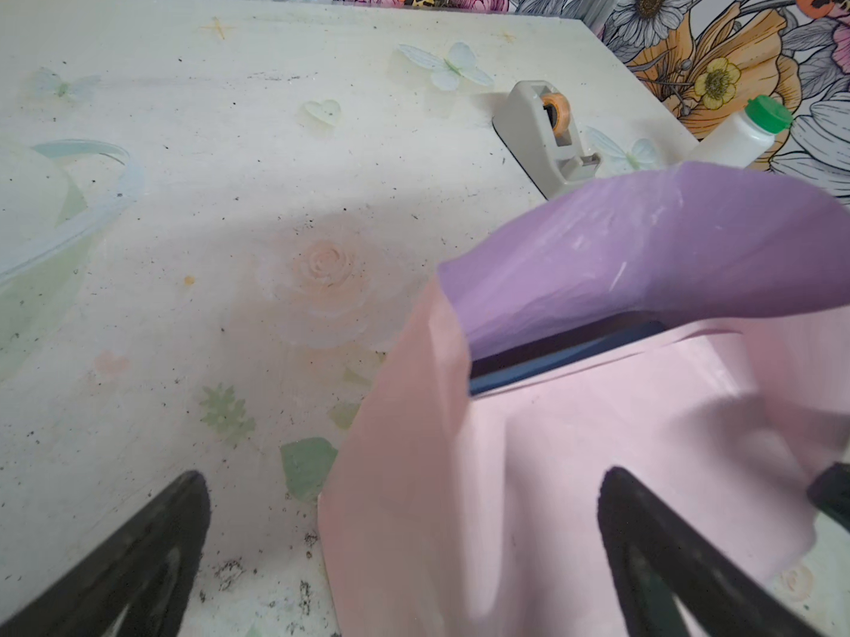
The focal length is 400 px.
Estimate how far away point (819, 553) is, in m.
0.281
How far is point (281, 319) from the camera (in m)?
0.258
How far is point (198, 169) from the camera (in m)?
0.301
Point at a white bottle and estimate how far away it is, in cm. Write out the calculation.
Position in the image: (745, 133)
Edge pixels: (725, 120), (757, 158)
Size in the image = √((757 - 725)² + (158 - 120)²) = 50 px
True size ≈ 5.0 cm
Depth = focal length · true size / size in the image = 400 · 5.0 / 50 = 40.0 cm
